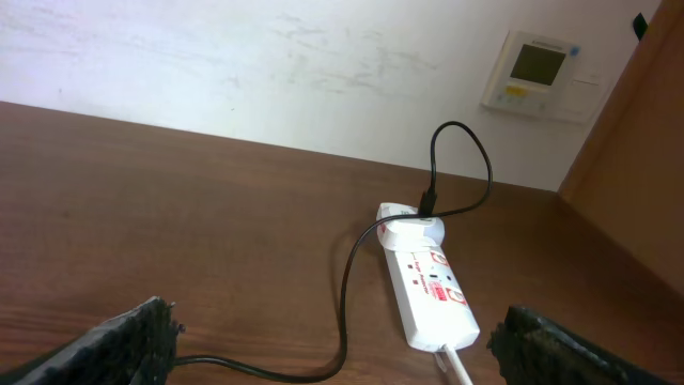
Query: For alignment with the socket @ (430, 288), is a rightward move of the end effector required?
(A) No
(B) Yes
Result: B
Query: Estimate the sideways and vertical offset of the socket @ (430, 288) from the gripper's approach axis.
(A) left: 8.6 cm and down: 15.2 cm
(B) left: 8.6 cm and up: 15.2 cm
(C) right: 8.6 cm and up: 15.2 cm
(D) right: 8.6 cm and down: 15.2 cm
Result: D
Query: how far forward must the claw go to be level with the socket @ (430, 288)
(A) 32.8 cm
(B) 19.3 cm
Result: B
